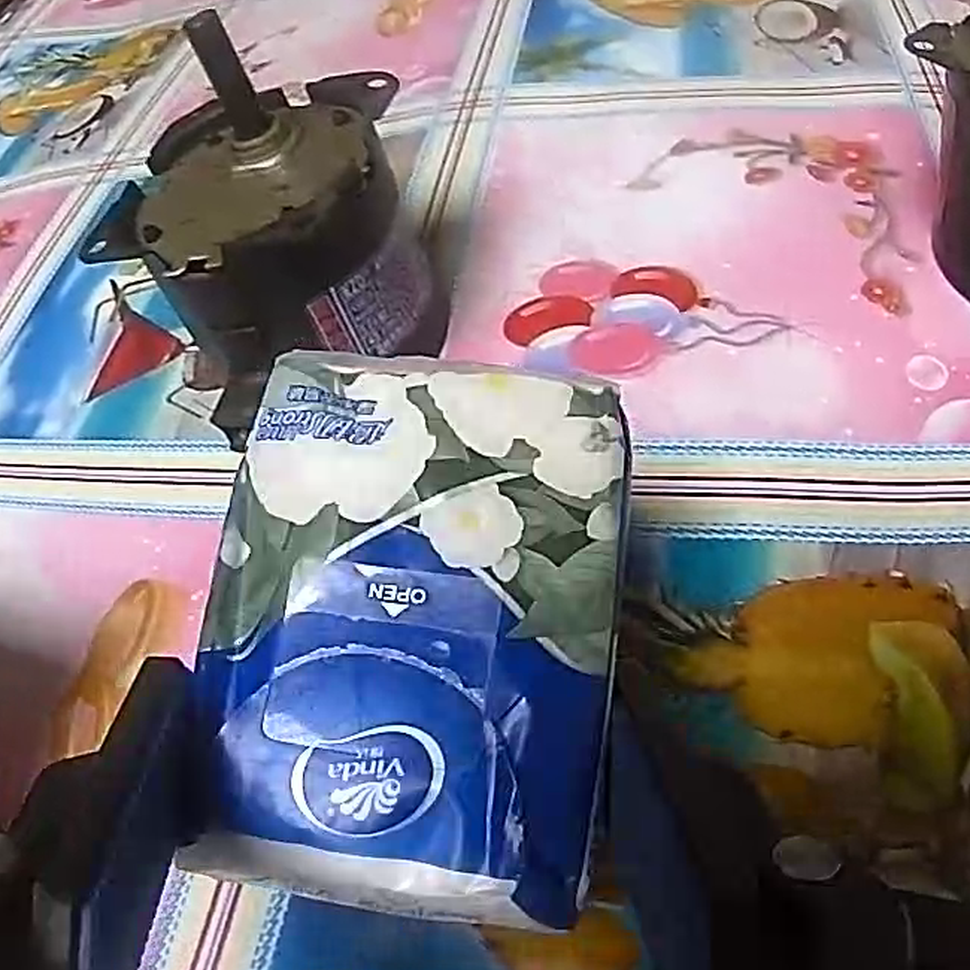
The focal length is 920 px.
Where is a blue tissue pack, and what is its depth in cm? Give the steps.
Location: (403, 663)
Edge pixels: (207, 614), (611, 659)
Span in the image = √((611 - 207)² + (659 - 614)²) = 406 px
True span ≈ 5.2 cm
Depth = focal length · true span / span in the image = 920 · 5.2 / 406 = 11.8 cm
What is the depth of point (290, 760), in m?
0.105
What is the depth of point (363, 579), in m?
0.114
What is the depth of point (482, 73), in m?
0.300
